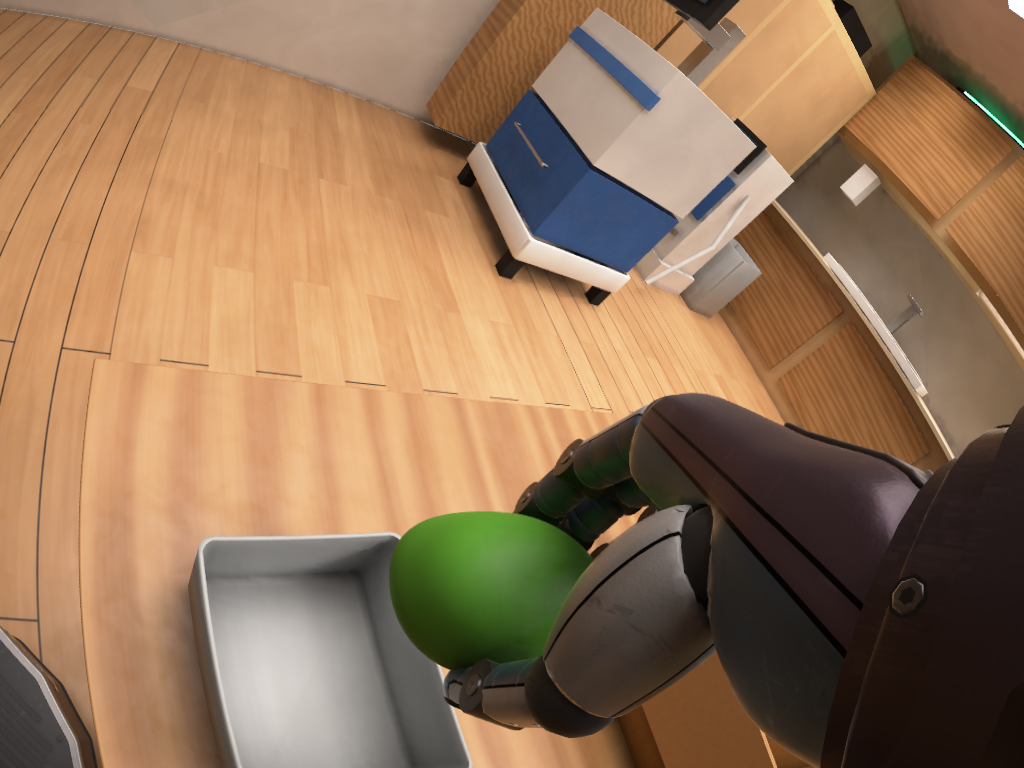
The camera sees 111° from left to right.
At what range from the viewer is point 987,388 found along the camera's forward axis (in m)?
2.88

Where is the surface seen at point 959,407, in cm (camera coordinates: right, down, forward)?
(347.3, 18.2, 305.4)

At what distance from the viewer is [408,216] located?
6.985 feet

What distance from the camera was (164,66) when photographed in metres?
1.71

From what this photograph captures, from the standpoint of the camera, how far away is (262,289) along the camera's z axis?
1420 millimetres

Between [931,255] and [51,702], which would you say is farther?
[931,255]

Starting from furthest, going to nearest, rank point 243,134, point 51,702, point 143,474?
point 243,134
point 51,702
point 143,474

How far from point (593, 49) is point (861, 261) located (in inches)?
127.96

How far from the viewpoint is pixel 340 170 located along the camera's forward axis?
203.4 centimetres

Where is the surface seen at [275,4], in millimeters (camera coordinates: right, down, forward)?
(-1169, -1876, 1948)

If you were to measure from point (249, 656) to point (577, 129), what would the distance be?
2.17 metres

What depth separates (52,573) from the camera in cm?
67.9

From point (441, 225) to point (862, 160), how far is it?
360.3 centimetres

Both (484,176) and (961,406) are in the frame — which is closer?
(484,176)

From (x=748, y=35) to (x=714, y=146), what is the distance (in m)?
1.29

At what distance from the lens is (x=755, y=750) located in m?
0.30

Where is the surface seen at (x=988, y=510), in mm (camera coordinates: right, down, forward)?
(38, 10, 29)

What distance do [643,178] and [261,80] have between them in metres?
1.90

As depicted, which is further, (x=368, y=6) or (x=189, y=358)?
(x=368, y=6)

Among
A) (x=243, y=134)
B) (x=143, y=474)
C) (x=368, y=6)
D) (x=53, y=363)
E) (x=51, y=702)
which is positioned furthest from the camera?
(x=368, y=6)

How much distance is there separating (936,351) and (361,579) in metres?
4.54

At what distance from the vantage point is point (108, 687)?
0.21 metres

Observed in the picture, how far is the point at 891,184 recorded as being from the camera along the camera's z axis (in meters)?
3.08
